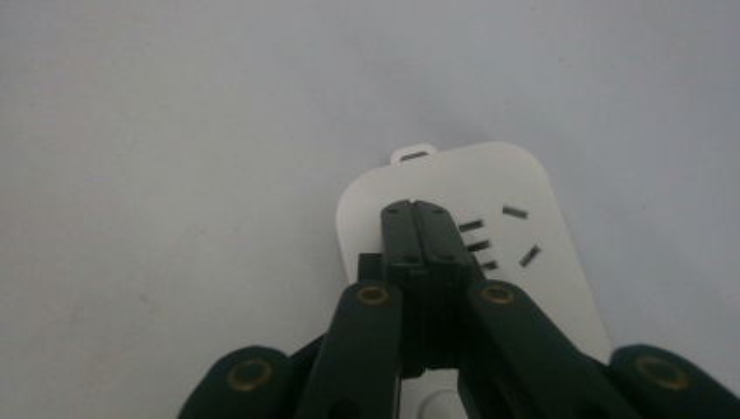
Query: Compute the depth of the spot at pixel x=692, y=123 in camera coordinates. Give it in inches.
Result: Looks like 6.2 in.
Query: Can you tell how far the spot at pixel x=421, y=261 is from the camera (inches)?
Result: 2.8 in from the camera.
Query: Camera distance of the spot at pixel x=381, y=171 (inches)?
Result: Depth: 4.5 in.
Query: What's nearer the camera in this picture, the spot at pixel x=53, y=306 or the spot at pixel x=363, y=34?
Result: The spot at pixel x=53, y=306 is closer.
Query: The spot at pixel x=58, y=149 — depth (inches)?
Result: About 5.6 in from the camera.
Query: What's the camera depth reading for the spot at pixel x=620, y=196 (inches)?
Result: Close to 5.9 in.
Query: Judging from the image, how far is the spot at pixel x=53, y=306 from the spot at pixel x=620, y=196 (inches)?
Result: That's roughly 8.4 in.
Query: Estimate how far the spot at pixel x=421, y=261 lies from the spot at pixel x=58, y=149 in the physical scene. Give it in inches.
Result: Approximately 5.9 in.
